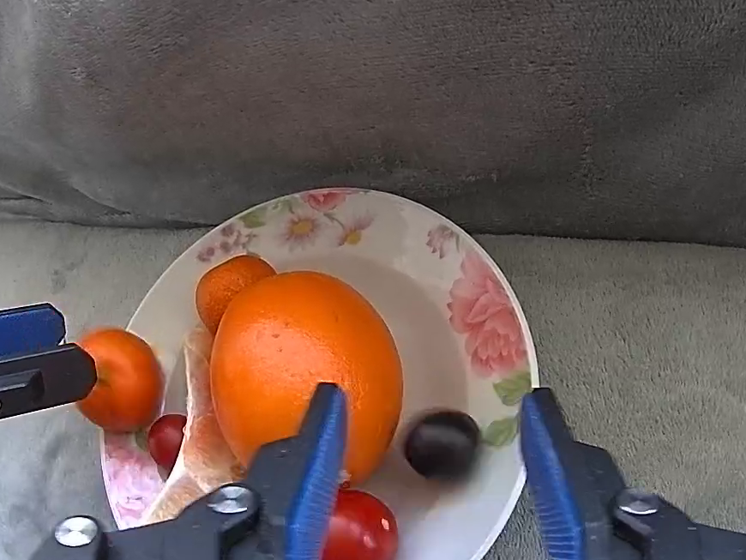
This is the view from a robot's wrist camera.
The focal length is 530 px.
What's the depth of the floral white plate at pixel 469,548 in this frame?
13.9 cm or so.
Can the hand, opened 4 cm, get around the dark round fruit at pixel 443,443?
yes
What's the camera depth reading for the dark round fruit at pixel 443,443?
Depth: 15.7 cm.
